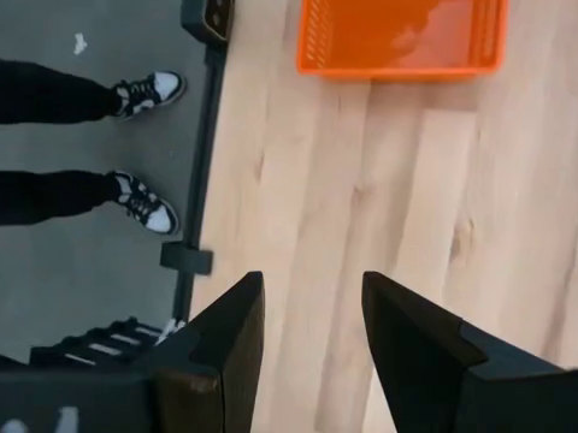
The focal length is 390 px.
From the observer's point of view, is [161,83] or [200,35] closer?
[200,35]

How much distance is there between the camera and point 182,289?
16.52 inches

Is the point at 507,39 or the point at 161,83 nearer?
the point at 507,39

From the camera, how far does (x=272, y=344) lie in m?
0.393

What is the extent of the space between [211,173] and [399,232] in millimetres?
198

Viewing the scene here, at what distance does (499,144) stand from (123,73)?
1.468 m

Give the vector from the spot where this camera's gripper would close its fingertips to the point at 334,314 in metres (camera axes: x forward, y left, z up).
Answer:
(0.266, -0.035, -0.075)

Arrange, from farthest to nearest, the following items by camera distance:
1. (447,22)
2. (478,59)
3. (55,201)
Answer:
1. (55,201)
2. (447,22)
3. (478,59)

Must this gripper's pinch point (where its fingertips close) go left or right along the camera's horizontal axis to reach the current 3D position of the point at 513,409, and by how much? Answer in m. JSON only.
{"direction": "right", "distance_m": 0.020}

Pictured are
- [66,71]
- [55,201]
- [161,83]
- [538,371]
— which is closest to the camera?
[538,371]

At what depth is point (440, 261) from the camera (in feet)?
1.141

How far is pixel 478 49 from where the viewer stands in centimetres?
31.4

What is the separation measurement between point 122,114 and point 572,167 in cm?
136.2

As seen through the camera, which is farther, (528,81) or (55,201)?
(55,201)

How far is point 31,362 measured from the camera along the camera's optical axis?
18.63 inches

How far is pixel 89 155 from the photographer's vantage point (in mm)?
1471

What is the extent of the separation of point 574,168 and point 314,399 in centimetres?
30.7

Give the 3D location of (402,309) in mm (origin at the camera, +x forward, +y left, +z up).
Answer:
(81, -23, -19)

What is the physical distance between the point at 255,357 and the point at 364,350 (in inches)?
12.09

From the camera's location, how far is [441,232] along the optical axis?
1.139ft

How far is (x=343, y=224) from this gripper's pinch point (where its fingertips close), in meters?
0.266

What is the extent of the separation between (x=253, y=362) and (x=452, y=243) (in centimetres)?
30.1

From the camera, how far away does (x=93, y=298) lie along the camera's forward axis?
147.6 centimetres

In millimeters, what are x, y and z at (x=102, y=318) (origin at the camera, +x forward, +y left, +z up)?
(1468, 710, -388)

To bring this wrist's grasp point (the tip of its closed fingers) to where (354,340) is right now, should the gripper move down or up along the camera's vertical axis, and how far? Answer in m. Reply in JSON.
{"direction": "down", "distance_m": 0.099}

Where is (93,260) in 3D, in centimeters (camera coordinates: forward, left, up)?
(147.0, 74.7, -16.8)

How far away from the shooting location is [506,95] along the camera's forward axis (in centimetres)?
33.1
